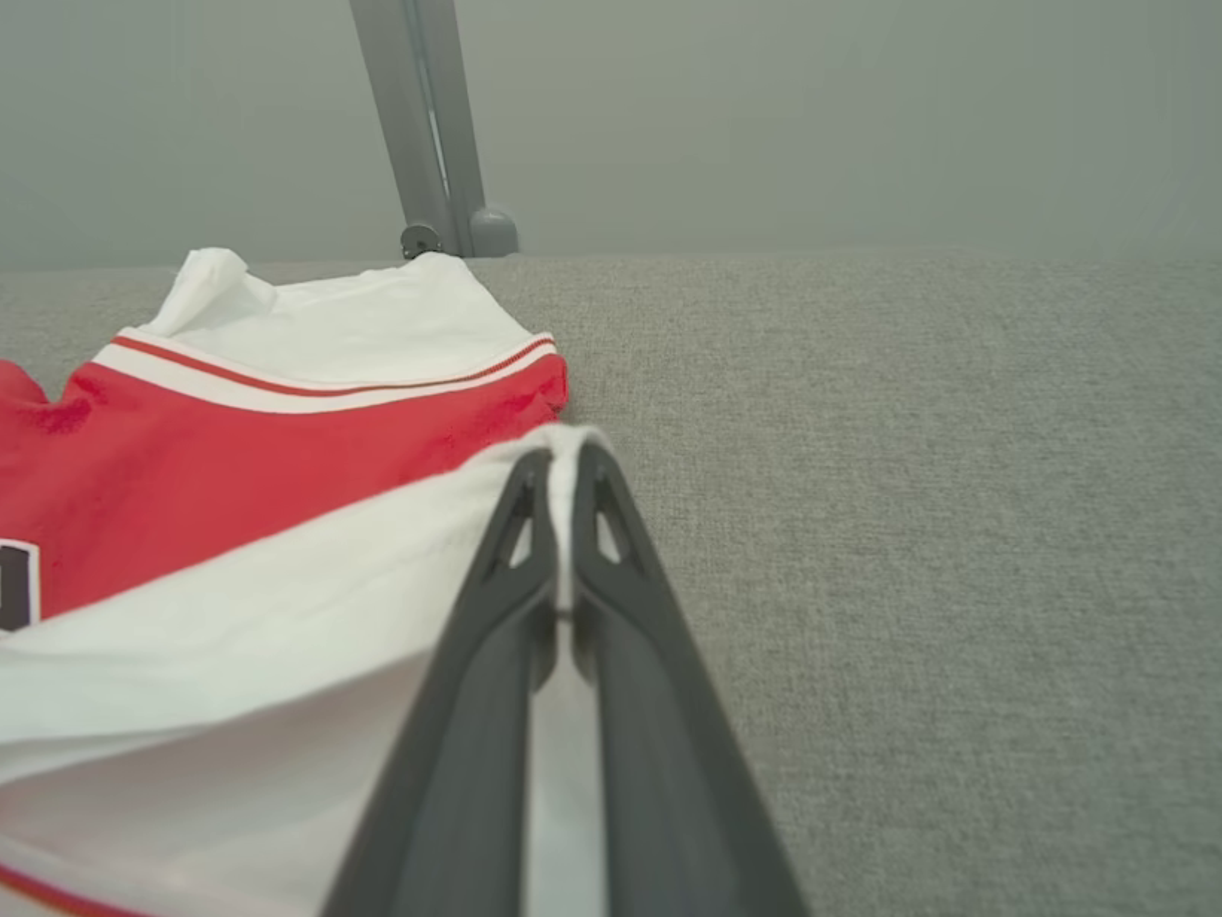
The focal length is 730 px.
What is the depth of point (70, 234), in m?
0.695
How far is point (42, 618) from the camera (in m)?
0.178
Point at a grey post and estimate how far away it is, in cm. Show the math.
Position in the image: (411, 58)
Opposite edges: (367, 77), (462, 56)
Apparent span = sqrt((462 - 367)**2 + (77 - 56)**2) = 97 px
Actual span ~ 7.6 cm
Distance = focal length * actual span / apparent span = 730 * 7.6 / 97 = 57.2 cm
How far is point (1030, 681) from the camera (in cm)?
15.4
